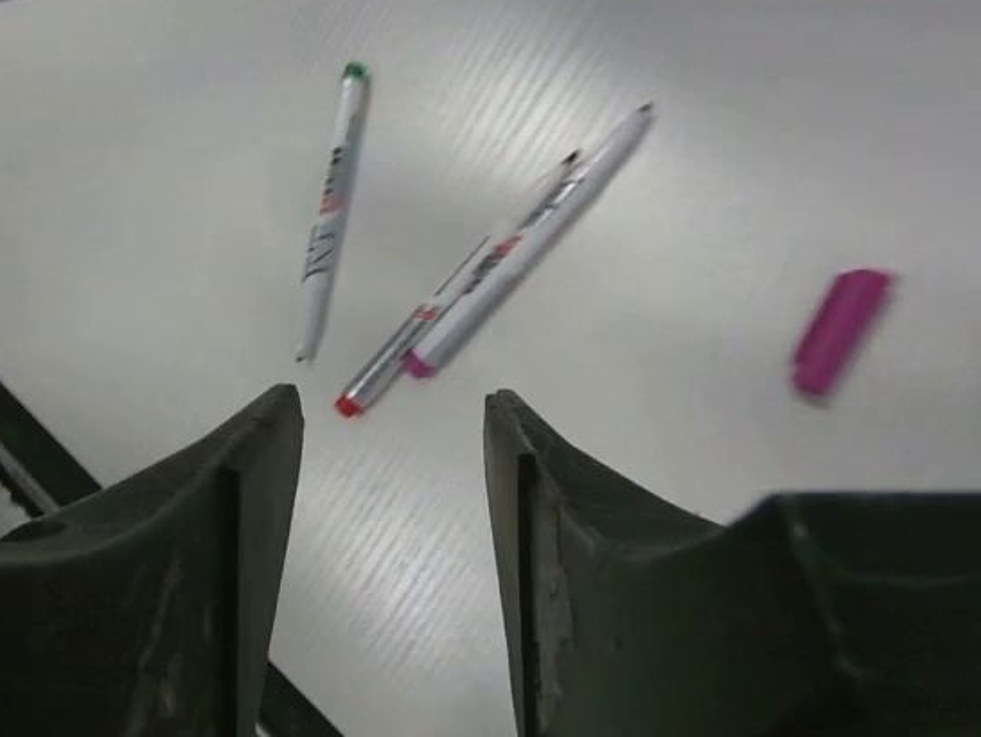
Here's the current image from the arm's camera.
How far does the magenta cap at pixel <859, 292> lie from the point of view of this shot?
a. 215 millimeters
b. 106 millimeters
a.
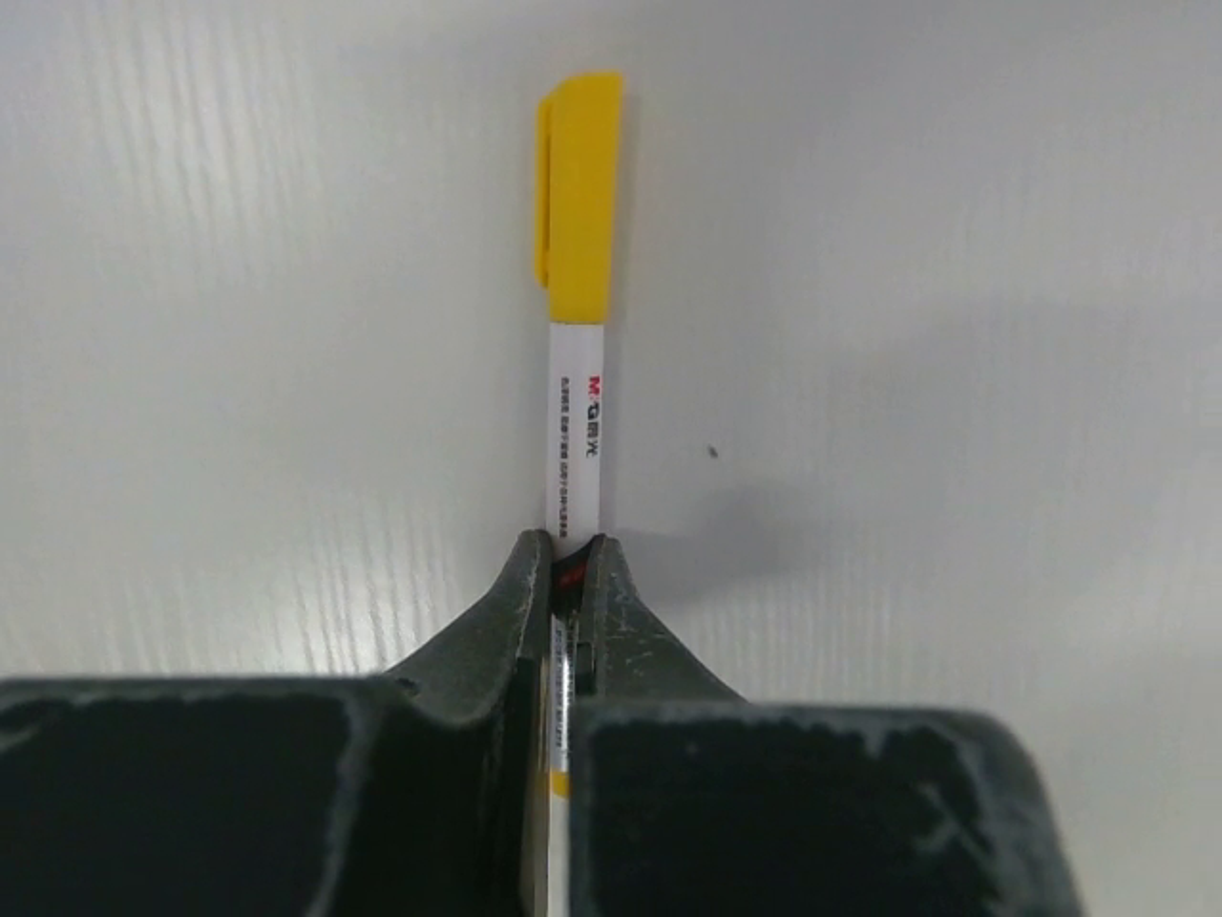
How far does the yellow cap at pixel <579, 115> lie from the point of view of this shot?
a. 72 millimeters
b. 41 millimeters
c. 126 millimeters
c.
